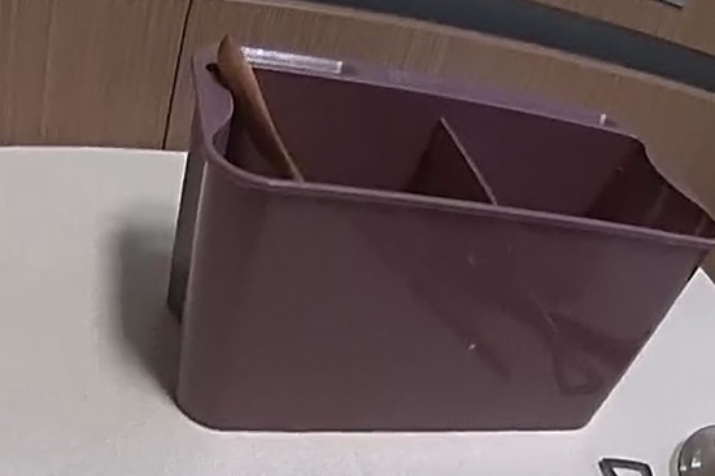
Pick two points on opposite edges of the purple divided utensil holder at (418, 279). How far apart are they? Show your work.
Physical span ≈ 13.1 cm
Edge pixels: (423, 432), (464, 92)
Span in pixels = √((464 − 423)² + (432 − 92)²) = 342 px
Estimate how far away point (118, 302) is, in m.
0.312
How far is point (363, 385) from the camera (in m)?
0.278
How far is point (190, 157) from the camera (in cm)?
25.7
